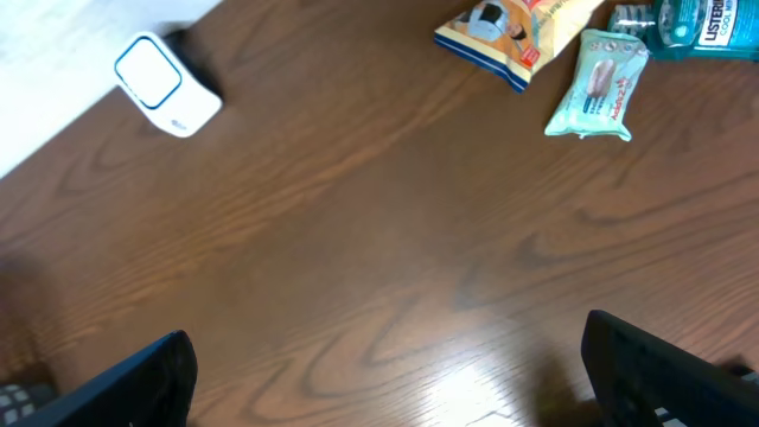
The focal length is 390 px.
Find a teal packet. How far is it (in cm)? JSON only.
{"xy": [612, 59], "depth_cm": 40.2}
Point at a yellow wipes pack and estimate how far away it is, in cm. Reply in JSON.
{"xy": [512, 33], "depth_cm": 40.8}
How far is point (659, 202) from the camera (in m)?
0.412
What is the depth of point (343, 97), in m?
0.526
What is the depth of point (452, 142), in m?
0.480
